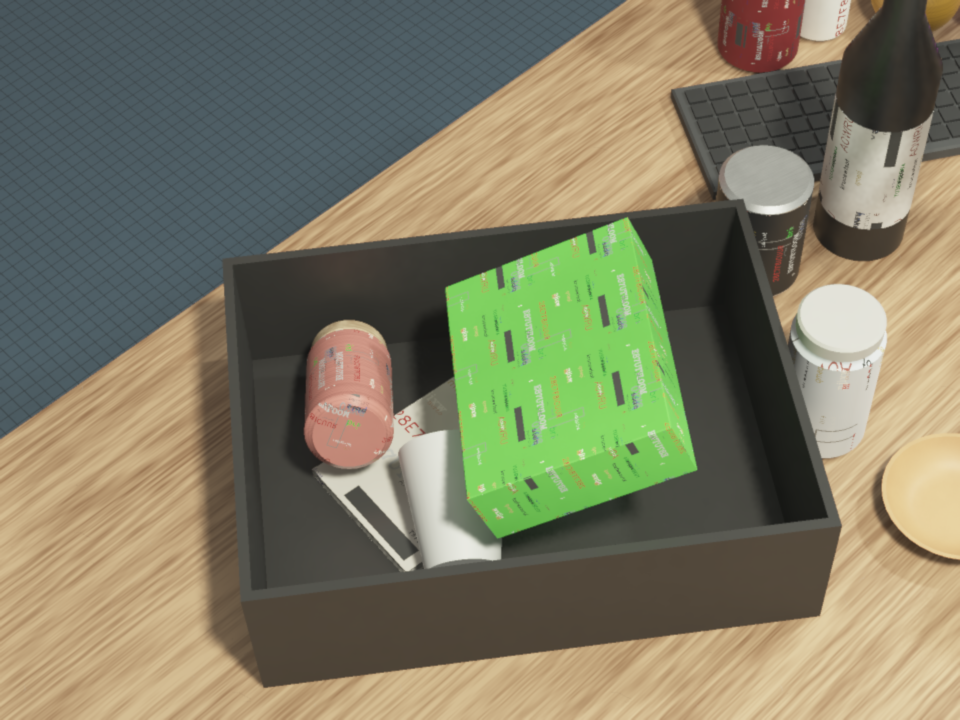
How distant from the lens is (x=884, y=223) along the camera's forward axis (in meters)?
1.447

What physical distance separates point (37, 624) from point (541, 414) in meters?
0.403

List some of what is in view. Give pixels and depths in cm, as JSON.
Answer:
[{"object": "can", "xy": [772, 205], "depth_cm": 137.5}]

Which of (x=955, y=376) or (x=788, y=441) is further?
(x=955, y=376)

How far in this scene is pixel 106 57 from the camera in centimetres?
289.1

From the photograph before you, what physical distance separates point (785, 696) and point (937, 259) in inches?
17.04

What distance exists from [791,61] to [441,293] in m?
0.445

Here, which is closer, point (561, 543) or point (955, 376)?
point (561, 543)

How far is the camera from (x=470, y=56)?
112.91 inches

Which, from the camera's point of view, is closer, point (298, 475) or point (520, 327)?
point (520, 327)

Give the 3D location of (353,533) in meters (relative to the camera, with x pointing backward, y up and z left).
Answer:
(-1.329, -0.129, 0.094)

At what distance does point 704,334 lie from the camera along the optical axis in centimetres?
143.6

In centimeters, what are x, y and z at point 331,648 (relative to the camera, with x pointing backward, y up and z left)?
(-122.3, -19.8, 10.2)

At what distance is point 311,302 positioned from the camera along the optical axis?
1.386m

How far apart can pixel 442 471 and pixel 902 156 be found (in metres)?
0.444

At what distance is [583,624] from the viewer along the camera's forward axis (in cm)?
124.3

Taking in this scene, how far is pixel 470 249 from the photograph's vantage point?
1361mm

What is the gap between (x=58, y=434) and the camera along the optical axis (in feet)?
4.580
